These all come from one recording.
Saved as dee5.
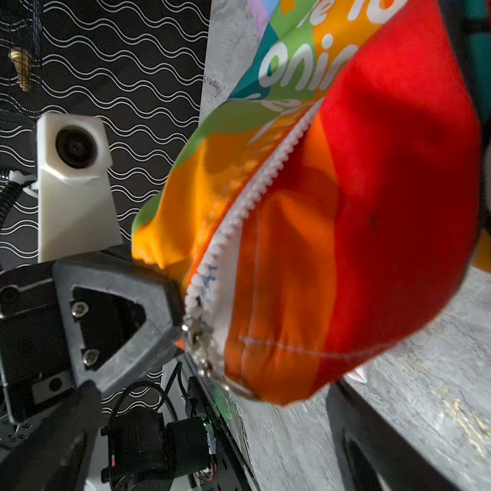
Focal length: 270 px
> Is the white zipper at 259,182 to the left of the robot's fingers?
no
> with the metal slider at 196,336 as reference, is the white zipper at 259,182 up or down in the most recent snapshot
up
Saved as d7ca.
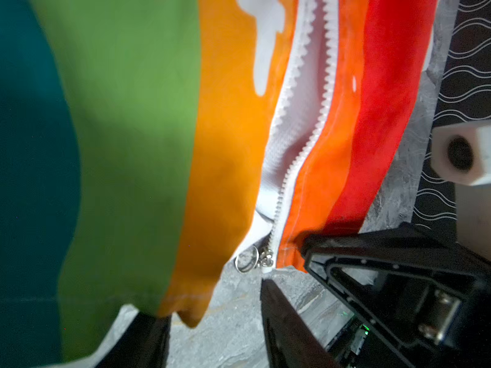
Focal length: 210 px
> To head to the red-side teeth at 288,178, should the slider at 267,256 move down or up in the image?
up
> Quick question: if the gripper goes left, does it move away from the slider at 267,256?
yes
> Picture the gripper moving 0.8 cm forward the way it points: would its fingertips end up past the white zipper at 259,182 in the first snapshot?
no
